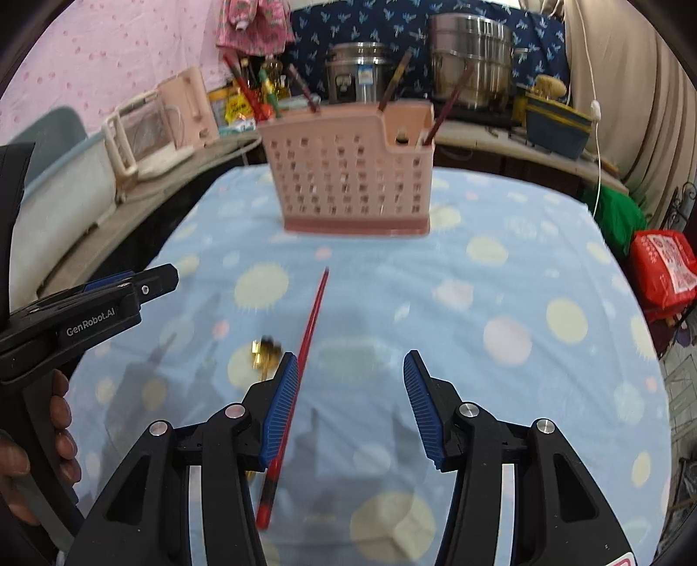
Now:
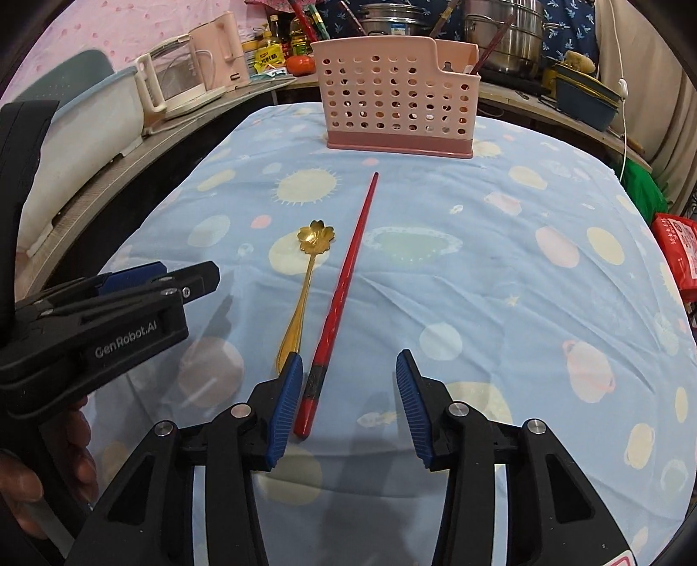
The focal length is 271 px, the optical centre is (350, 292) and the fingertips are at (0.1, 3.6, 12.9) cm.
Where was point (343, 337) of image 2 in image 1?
[289, 455]
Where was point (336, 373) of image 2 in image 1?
[286, 484]
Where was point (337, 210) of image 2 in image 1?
[288, 318]
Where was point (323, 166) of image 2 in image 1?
[278, 260]
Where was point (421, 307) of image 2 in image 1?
[356, 428]
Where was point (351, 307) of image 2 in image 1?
[296, 428]
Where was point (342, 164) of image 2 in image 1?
[295, 257]
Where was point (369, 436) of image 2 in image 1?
[319, 529]
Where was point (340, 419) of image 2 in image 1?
[293, 517]
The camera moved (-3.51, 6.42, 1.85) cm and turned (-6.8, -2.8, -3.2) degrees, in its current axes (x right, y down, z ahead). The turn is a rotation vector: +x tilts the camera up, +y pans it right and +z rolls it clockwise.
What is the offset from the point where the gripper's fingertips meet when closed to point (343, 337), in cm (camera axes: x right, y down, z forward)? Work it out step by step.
Match in image 1: (289, 455)
Lens distortion: too large to triangulate
Depth by eye ≈ 15.4 cm
Right of the camera = (x − centre x) × depth ÷ focal length = (343 − 350) × 15.4 ÷ 271 = -0.4 cm
Down from the camera = (y − centre y) × depth ÷ focal length = (337 − 292) × 15.4 ÷ 271 = 2.6 cm
Offset = (right, down, depth) − fingertips = (-0.4, 2.6, 15.4) − (0.1, 3.6, 12.9) = (-0.5, -1.0, 2.5) cm
If I closed now, would that point be between the fingertips? no
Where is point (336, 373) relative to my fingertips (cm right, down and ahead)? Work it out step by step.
Match in image 1: (286, 484)
Lens distortion: too large to triangulate
Depth by eye ≈ 14.2 cm
Right of the camera ≈ -0.7 cm
Down from the camera ≈ 4.4 cm
Offset = (right, down, depth) − fingertips = (-0.7, 4.4, 14.2) − (0.1, 3.6, 12.9) = (-0.8, 0.8, 1.3) cm
If I closed now, would that point be between the fingertips? maybe
